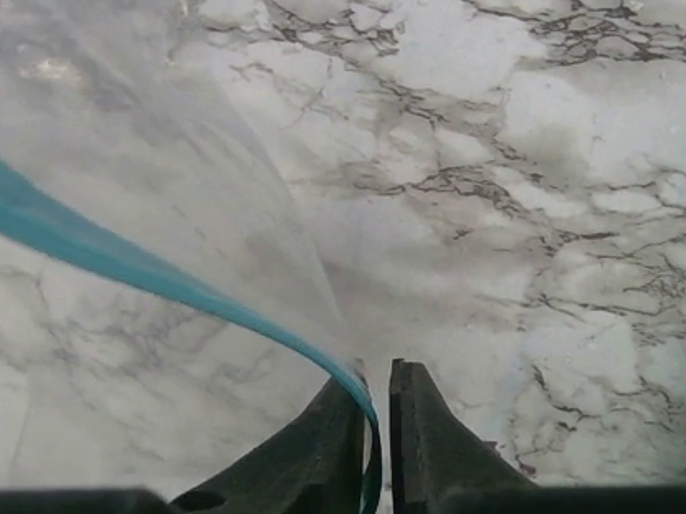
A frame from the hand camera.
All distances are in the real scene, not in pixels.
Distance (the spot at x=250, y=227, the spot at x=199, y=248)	0.023 meters
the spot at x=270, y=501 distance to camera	0.073 meters
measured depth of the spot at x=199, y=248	0.278 meters
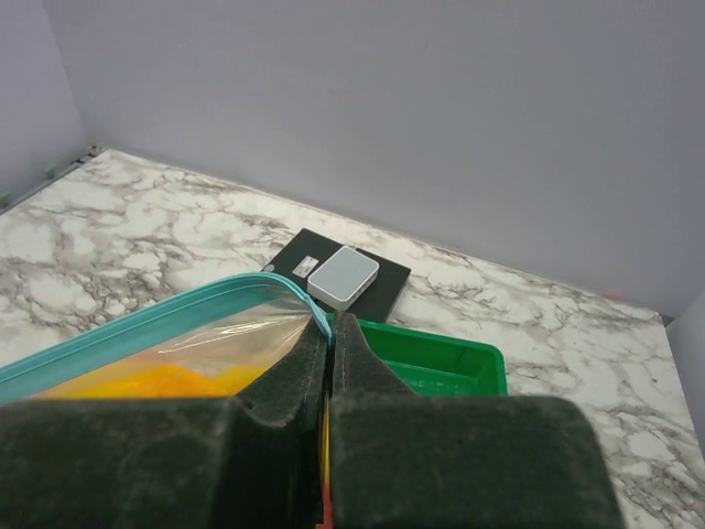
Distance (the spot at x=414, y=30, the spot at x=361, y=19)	0.077 meters
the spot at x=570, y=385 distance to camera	0.613 meters
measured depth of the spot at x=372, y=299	0.648 meters
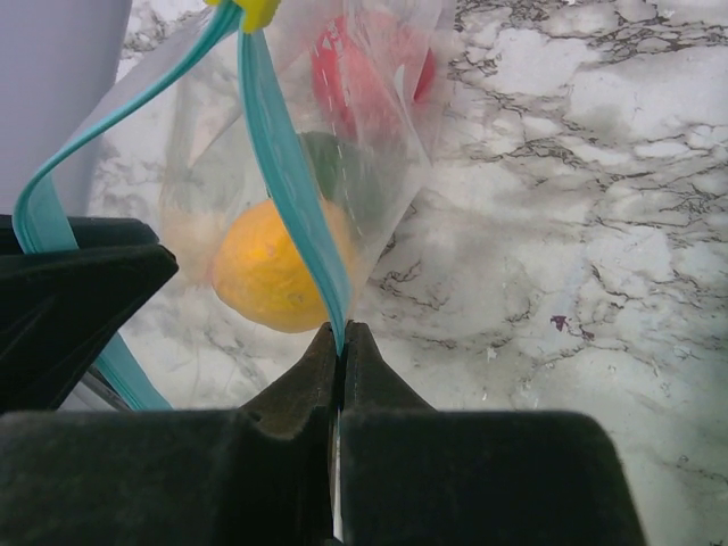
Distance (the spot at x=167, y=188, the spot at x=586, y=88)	0.375 meters
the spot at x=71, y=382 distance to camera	0.136 meters
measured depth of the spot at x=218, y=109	0.408 meters
